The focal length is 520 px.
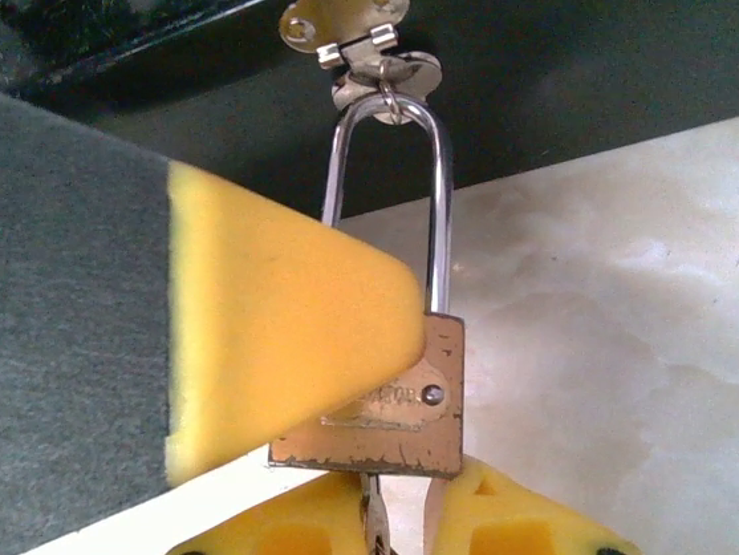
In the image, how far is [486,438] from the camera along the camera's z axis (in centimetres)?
13.6

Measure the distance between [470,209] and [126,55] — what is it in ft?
0.320

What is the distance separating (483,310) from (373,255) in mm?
81

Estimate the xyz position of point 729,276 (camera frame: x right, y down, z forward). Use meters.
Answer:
(0.090, 0.000, 0.126)

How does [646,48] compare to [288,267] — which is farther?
[646,48]

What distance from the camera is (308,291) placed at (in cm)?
6.3

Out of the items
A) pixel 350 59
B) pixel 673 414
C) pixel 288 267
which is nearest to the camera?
pixel 288 267

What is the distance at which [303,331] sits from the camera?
0.203ft

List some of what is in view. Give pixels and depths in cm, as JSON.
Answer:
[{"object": "hasp", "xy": [345, 13], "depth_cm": 8.9}, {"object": "padlock", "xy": [382, 405], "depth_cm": 7.6}, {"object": "table", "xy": [650, 306], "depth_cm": 13.1}, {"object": "key", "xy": [374, 511], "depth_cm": 7.2}]

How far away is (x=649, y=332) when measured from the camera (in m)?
0.129

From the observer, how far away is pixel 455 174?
150 mm

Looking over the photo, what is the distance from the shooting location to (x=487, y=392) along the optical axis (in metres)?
0.139

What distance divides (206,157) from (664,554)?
0.460 ft

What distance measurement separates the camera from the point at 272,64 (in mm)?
98

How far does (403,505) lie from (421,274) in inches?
3.54

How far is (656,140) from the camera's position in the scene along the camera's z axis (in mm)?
143

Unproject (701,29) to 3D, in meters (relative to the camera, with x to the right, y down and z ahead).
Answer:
(0.068, -0.051, 0.106)

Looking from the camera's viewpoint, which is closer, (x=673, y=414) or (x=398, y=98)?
(x=398, y=98)
